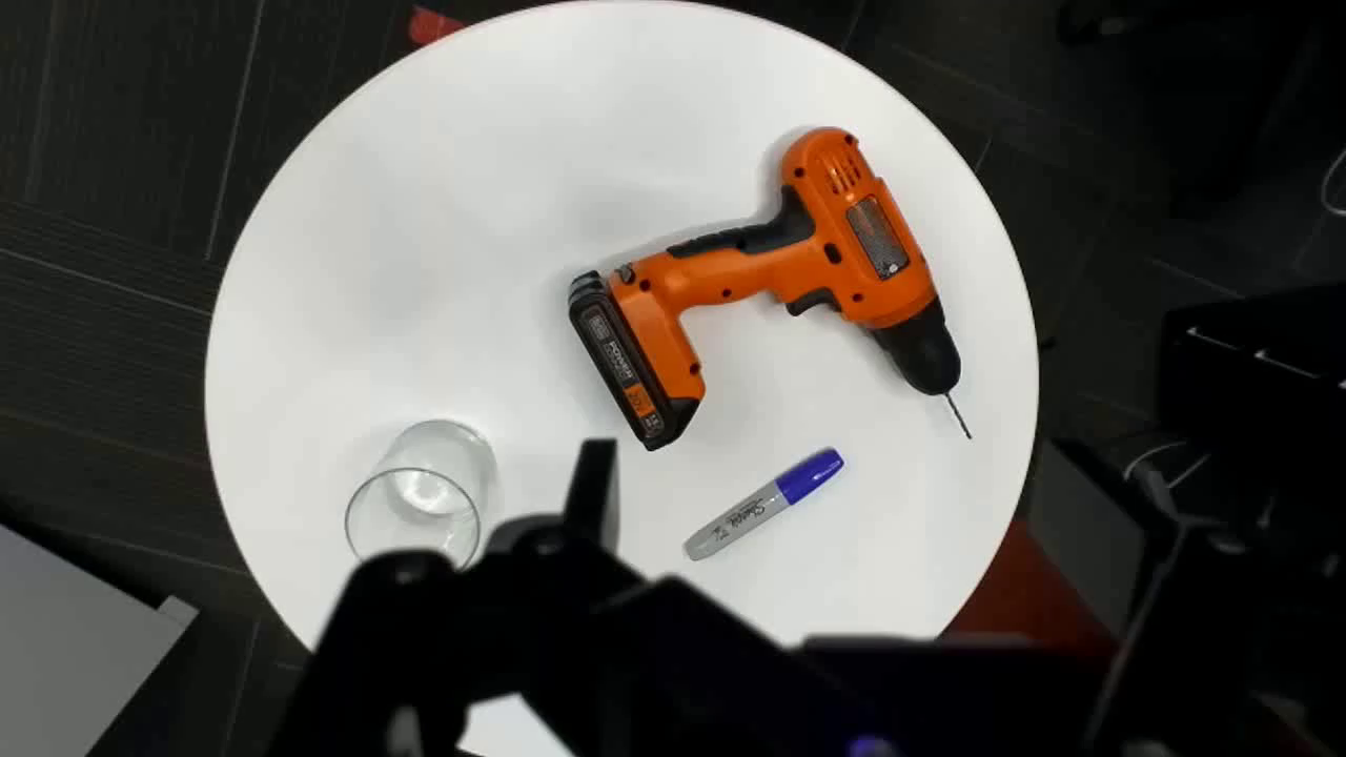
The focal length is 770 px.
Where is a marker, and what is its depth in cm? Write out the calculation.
Position in the image: (762, 506)
Opposite edges: (689, 555), (839, 455)
Apparent span = sqrt((839 - 689)^2 + (555 - 455)^2) = 180 px
True span ≈ 13.5 cm
Depth = focal length * true span / apparent span = 770 * 13.5 / 180 = 57.8 cm
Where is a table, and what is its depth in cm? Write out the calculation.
Position in the image: (346, 273)
Opposite edges: (211, 328), (1032, 317)
Apparent span = sqrt((1032 - 211)^2 + (328 - 317)^2) = 821 px
True span ≈ 56.6 cm
Depth = focal length * true span / apparent span = 770 * 56.6 / 821 = 53.1 cm
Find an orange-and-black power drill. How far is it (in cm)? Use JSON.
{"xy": [757, 263], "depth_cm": 48.6}
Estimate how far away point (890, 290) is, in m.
0.488
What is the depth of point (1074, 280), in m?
1.406
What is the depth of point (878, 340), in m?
0.522
